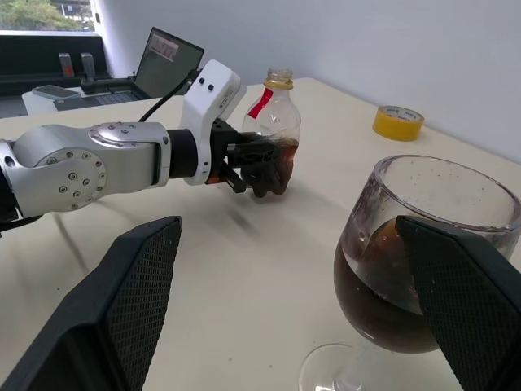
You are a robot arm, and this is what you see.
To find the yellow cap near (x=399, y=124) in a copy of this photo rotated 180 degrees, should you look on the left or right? left
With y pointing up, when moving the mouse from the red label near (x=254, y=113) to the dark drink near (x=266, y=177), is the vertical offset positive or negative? negative
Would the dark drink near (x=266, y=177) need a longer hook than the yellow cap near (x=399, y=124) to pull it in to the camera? no
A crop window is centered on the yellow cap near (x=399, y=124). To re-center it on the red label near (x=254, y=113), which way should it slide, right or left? left
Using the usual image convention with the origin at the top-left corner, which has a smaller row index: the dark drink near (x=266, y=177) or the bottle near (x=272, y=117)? the bottle
